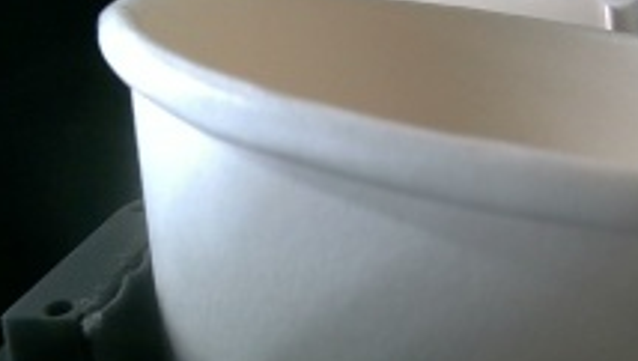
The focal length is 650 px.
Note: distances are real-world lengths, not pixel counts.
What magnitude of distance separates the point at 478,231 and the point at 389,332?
1.2 cm

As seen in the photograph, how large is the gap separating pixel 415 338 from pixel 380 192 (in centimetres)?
1.3

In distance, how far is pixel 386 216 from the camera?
0.05m

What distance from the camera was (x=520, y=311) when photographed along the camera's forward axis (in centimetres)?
4.7

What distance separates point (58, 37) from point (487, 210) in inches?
58.20

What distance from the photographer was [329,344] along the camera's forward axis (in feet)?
0.18

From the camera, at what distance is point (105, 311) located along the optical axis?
0.07 m

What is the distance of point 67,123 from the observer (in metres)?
1.37

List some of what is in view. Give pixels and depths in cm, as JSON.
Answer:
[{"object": "cup", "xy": [472, 323], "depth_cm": 4.8}]

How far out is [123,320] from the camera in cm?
7.1

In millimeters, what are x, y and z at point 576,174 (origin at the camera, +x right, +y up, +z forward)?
(17, 0, 41)

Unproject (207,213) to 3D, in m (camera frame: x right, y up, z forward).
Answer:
(-0.009, -0.003, 0.056)

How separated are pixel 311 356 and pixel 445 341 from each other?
1.2 cm

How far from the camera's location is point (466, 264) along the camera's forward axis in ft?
0.15

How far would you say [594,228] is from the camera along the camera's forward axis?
0.04 m
